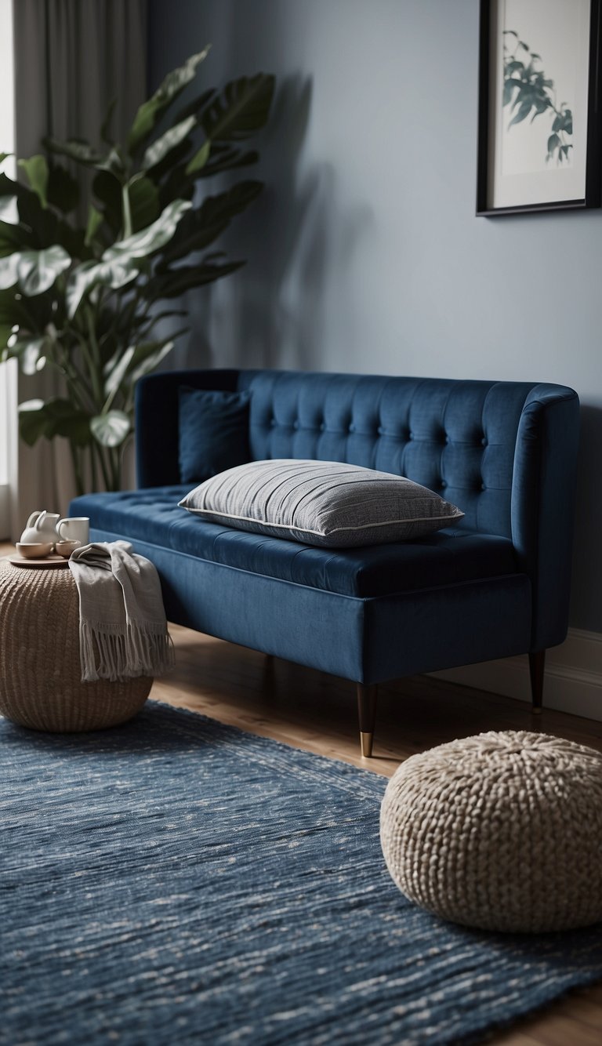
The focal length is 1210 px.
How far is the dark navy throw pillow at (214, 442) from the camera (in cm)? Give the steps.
Opposite edges: (199, 389), (199, 483)
Real size ≈ 32.4 cm
Size in the image = 483 − 389 = 94 px
Depth = focal length × real size / size in the image = 1210 × 32.4 / 94 = 417.1 cm
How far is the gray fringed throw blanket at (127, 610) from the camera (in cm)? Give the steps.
Opposite edges: (109, 542), (125, 681)
Real size ≈ 35.2 cm
Size in the image = √((125 − 109)² + (681 − 542)²) = 140 px
Depth = focal length × real size / size in the image = 1210 × 35.2 / 140 = 304.2 cm
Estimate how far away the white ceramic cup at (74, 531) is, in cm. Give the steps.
Opposite edges: (56, 529), (89, 529)
Real size ≈ 9.1 cm
Size in the image = 89 − 56 = 33 px
Depth = focal length × real size / size in the image = 1210 × 9.1 / 33 = 333.7 cm
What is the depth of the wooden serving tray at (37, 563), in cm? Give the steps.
Opposite edges: (6, 561), (68, 561)
Real size ≈ 15.9 cm
Size in the image = 68 − 6 = 62 px
Depth = focal length × real size / size in the image = 1210 × 15.9 / 62 = 310.3 cm
